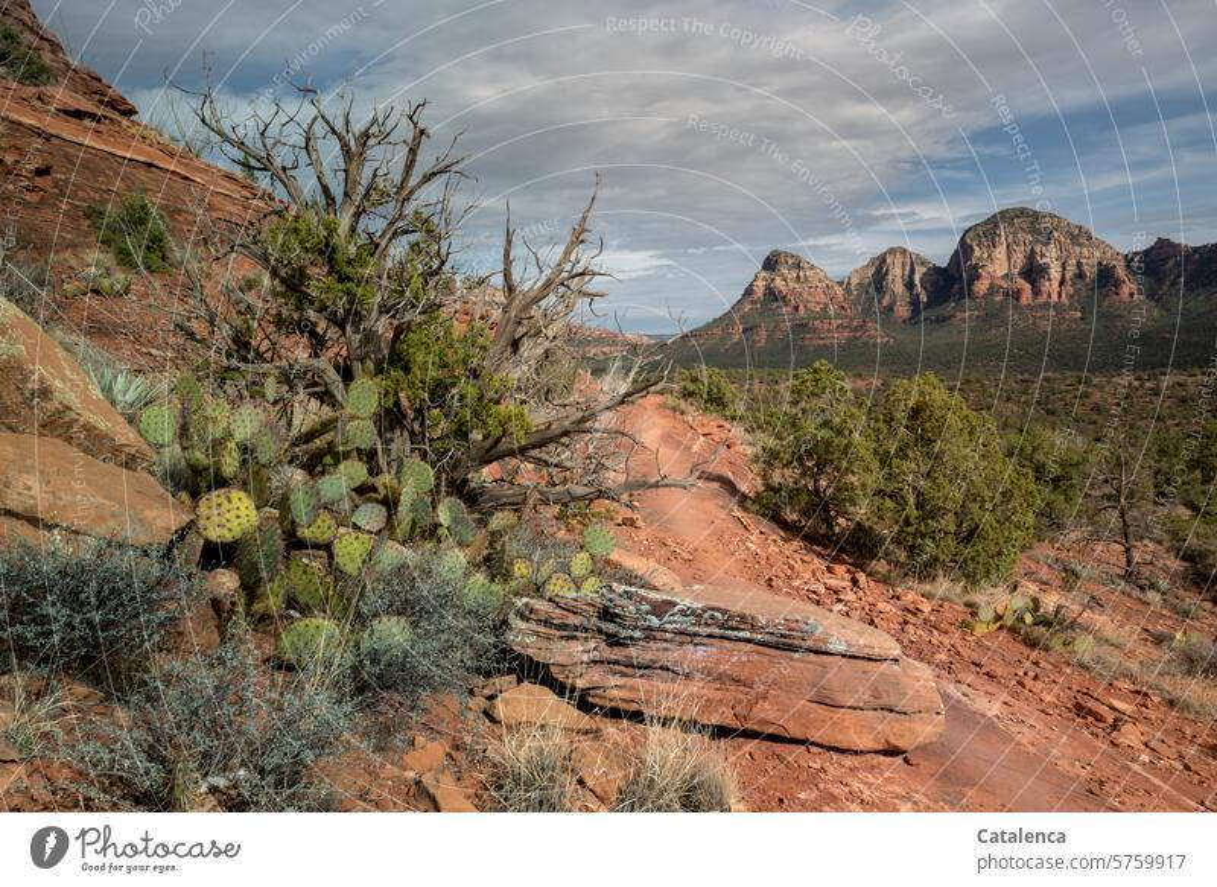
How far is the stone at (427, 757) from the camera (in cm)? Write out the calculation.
Edge pixels: (402, 757), (446, 757)
Actual size ≈ 26.9 cm
Apparent size = 446 - 402 = 44 px
Focal length ≈ 740 px
Distance = focal length · actual size / apparent size = 740 · 26.9 / 44 = 452.4 cm
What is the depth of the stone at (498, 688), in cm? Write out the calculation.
Edge pixels: (474, 696), (517, 676)
Actual size ≈ 34.9 cm
Apparent size = √((517 - 474)² + (696 - 676)²) = 47 px
Distance = focal length · actual size / apparent size = 740 · 34.9 / 47 = 549.5 cm
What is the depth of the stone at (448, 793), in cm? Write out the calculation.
Edge pixels: (419, 777), (477, 812)
Actual size ≈ 38.2 cm
Apparent size = √((477 - 419)² + (812 - 777)²) = 68 px
Distance = focal length · actual size / apparent size = 740 · 38.2 / 68 = 415.7 cm
